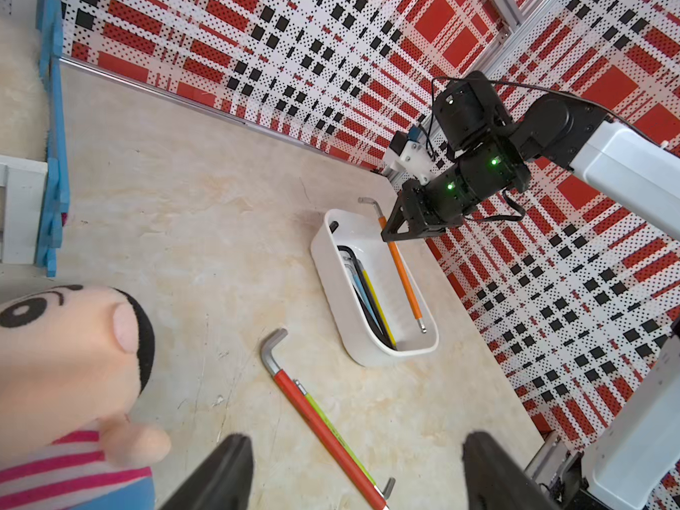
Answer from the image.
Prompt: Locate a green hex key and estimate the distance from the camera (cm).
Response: (340, 434), 38.4 centimeters

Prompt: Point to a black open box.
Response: I don't see the black open box anywhere in the frame.

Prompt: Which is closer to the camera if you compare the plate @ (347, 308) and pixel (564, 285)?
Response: No plate in view, so I can't say.

